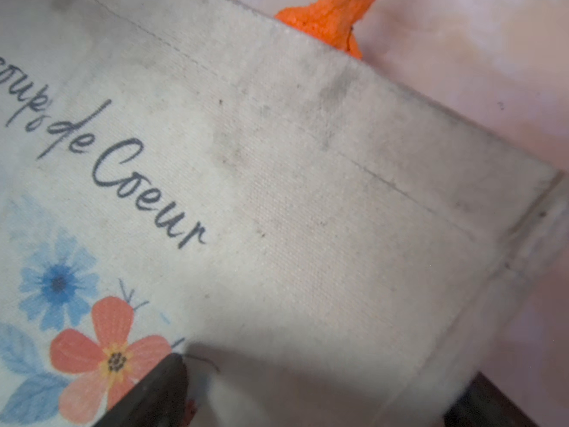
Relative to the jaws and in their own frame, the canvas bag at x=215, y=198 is 3.3 centimetres to the left, 4.5 centimetres up and 2.6 centimetres forward.
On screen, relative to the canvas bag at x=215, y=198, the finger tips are lower.
